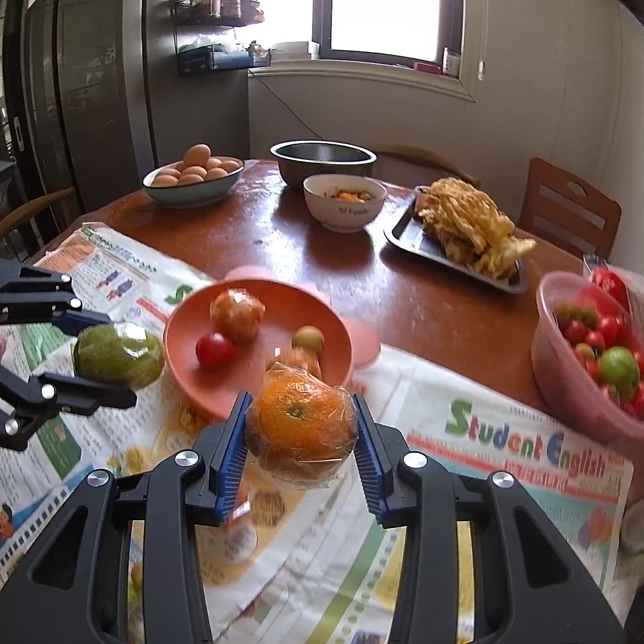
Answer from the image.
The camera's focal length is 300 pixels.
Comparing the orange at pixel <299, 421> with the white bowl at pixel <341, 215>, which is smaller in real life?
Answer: The orange
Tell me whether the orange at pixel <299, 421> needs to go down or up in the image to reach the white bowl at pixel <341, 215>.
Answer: Up
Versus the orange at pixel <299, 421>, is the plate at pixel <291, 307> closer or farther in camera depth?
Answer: Farther
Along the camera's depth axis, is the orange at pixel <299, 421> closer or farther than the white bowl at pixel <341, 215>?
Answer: Closer
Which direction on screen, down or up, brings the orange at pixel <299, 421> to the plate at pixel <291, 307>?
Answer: Up
